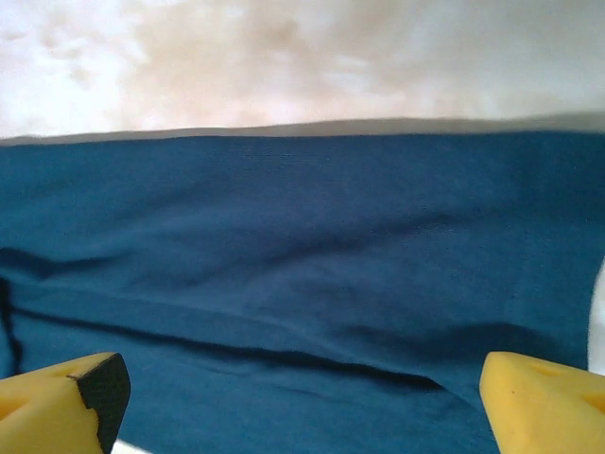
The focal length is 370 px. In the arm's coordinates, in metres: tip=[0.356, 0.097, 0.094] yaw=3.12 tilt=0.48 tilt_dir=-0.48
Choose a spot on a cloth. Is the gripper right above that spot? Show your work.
Cloth: pixel (299, 295)
Spot straight below the gripper: (381, 267)
Error right in the image ≈ -0.041 m
Error up in the image ≈ -0.020 m
Image right, in the arm's axes = (cos(yaw), sin(yaw)) = (cos(3.12), sin(3.12)) = (-1.000, 0.022)
Image up, in the arm's axes = (-sin(yaw), cos(yaw)) = (-0.022, -1.000)
Move = error right × image right + error up × image up = -0.041 × (-1.000, 0.022) + (-0.020) × (-0.022, -1.000) = (0.041, 0.019) m
Target = tip + move = (0.356, 0.097) + (0.041, 0.019) = (0.397, 0.116) m
Distance to move = √(0.041² + 0.019²) = 0.045 m
Lined up (within 0.02 m)? 0.045 ≥ 0.02, so no
